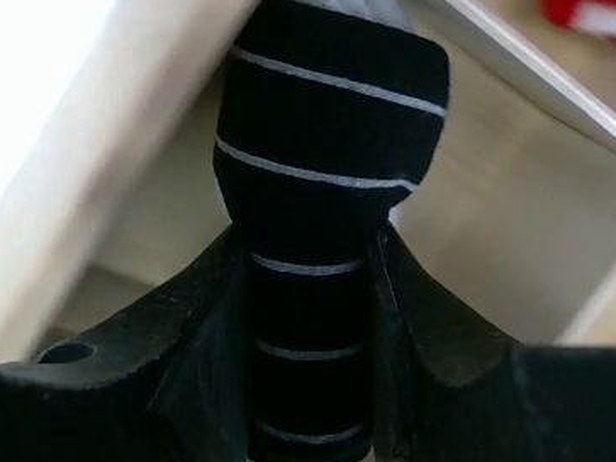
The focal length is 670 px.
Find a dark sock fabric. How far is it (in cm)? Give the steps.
Location: (335, 99)
Edge pixels: (253, 460), (353, 17)
Size in pixels = √((353 − 253)² + (460 − 17)²) = 454 px
Physical size ≈ 8.1 cm
Depth = focal length × physical size ÷ size in pixels = 670 × 8.1 ÷ 454 = 12.0 cm
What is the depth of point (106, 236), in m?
0.15
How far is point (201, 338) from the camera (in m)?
0.08
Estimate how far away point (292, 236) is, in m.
0.12
